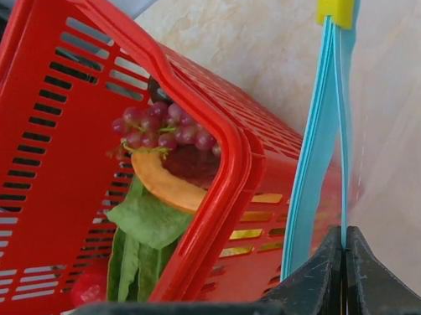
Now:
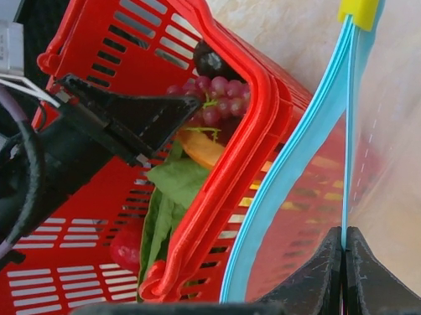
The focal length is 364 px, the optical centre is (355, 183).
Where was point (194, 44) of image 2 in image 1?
[147, 75]
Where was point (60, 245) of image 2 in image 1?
[13, 297]
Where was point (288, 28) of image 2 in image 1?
[245, 48]
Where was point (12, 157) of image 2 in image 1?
out of view
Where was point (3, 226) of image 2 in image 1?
out of view
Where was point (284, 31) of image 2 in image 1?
[242, 50]
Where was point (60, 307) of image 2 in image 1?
out of view
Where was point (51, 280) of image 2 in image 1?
out of view
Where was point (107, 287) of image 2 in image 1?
out of view
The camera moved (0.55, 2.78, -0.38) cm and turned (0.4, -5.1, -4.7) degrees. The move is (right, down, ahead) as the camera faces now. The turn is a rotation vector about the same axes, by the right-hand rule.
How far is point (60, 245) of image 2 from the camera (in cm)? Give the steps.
Same point in image 1: (13, 297)
Lens distortion: too large to triangulate
Estimated depth ≈ 49.6 cm
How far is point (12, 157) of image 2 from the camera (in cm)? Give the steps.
Same point in image 1: out of view, so can't triangulate
Estimated depth ≈ 30.7 cm
